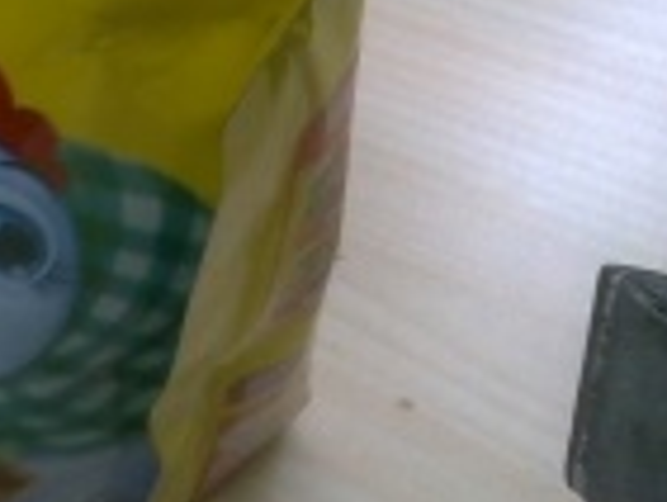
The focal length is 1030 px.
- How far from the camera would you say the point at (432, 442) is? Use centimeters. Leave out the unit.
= 18.7
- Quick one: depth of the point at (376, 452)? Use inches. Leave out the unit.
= 7.2
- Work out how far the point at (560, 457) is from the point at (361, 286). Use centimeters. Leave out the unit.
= 4.9
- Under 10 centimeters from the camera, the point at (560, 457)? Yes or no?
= No
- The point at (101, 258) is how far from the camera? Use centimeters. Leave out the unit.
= 10.4
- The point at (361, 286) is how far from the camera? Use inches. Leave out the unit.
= 8.3
